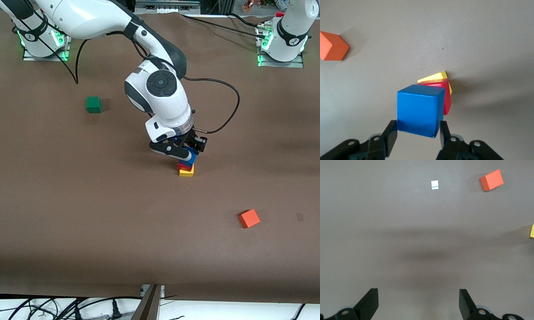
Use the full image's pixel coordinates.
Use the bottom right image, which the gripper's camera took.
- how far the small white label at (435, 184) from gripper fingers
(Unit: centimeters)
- about 41.7 cm
